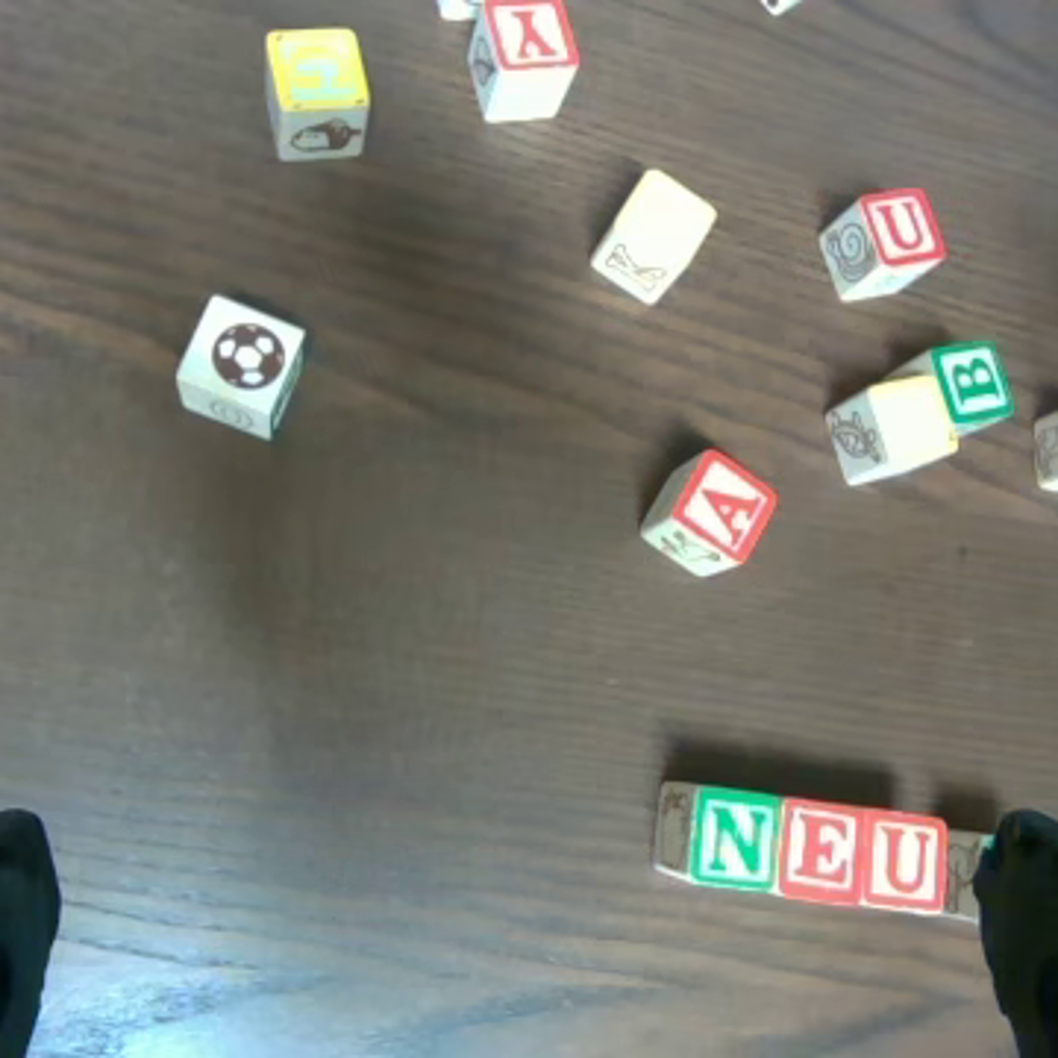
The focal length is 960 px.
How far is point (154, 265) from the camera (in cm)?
32.0
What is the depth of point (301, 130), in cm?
32.2
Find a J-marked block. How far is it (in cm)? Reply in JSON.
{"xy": [315, 69], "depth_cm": 31.1}
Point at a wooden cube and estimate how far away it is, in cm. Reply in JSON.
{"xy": [886, 239], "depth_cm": 35.6}
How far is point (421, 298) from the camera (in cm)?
34.0
